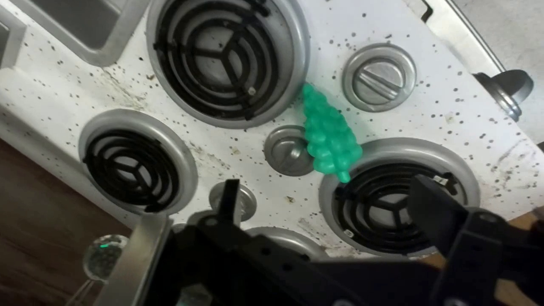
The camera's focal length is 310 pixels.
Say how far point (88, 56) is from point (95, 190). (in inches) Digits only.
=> 6.7
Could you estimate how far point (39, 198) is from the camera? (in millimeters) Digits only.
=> 363
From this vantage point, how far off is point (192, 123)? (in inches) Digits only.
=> 11.8
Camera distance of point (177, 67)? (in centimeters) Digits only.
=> 25.4
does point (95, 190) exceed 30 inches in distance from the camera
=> No.
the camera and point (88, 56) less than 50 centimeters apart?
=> Yes.
